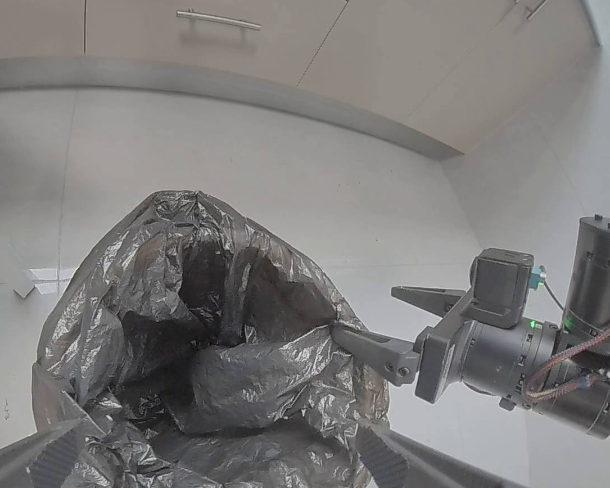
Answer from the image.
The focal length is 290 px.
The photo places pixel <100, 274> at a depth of 13.1 cm.
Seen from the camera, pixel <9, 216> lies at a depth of 29.9 cm.
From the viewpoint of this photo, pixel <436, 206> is 100.5 cm away.
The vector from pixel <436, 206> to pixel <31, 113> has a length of 115.3 cm.
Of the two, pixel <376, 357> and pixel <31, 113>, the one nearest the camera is pixel <376, 357>.
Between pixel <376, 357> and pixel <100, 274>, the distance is 17.6 cm.
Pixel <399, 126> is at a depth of 95.3 cm.
